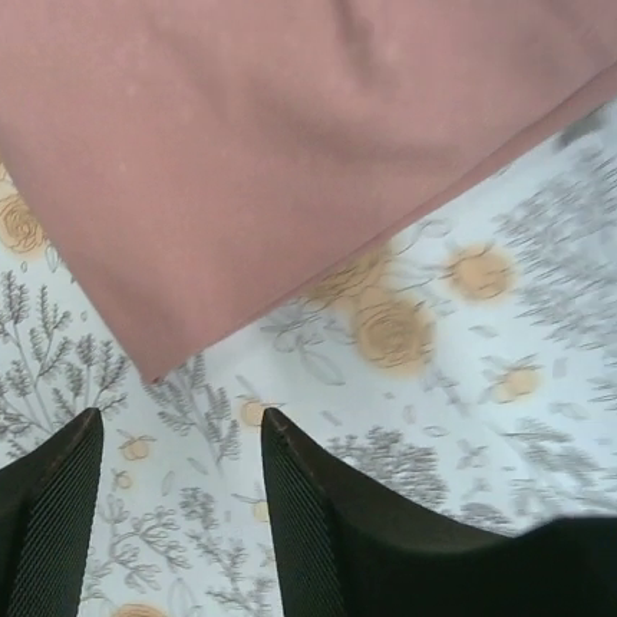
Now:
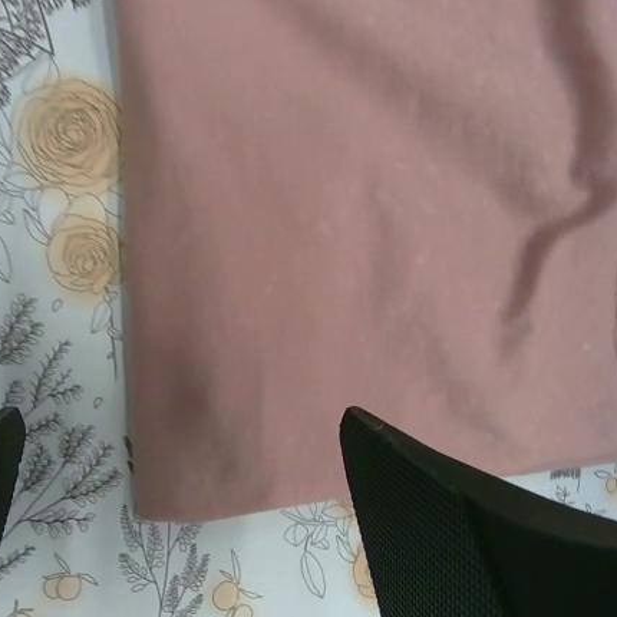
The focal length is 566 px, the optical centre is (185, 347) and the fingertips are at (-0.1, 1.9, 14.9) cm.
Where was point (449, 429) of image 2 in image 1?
[359, 179]
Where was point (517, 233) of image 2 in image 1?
out of view
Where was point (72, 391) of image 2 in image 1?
[65, 317]
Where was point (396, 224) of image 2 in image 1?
[185, 36]
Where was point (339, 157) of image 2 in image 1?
[112, 20]
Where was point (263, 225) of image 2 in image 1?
[91, 122]
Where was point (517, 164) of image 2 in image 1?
out of view
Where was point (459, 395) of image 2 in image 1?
[340, 142]
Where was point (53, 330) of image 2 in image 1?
[32, 284]
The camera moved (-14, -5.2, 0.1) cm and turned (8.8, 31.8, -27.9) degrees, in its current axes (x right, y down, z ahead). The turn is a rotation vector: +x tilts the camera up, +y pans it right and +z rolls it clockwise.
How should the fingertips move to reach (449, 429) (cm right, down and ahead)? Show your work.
Match in image 1: (359, 179)
Lens distortion: small
Without the rotation = (359, 179) rotated by (-8.8, -31.8, 27.9) degrees = (83, 293)
Parallax in x = 83 − 449 = -366 px
Pixels from centre = 83 − 185 = -102 px
Depth = (focal length × move right − pixels from centre × move ahead) / parallax = (566 × (-14) − (-102) × 0.1) / (-366) = (-7924 − (-10.2)) / (-366) = -7913.8 / (-366) = 21.6 cm
Right of the camera = (x − centre x) × depth / focal length = (449 − 185) × 21.6 / 566 = 10.1 cm
Down from the camera = (y − centre y) × depth / focal length = (429 − 347) × 21.6 / 566 = 3.1 cm
Offset = (right, down, depth) − fingertips = (10.1, 3.1, 21.6) − (-0.1, 1.9, 14.9) = (10.2, 1.2, 6.7) cm
Is that point where the fingertips would close? no
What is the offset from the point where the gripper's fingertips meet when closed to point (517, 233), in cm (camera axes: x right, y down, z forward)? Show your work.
Match in image 1: out of view, so can't triangulate
Estimated depth ≈ 21.0 cm
Right of the camera ≈ 12.5 cm
Down from the camera ≈ -4.3 cm
Offset = (right, down, depth) − fingertips = (12.5, -4.3, 21.0) − (-0.1, 1.9, 14.9) = (12.6, -6.2, 6.1) cm
Is that point where the fingertips would close? no
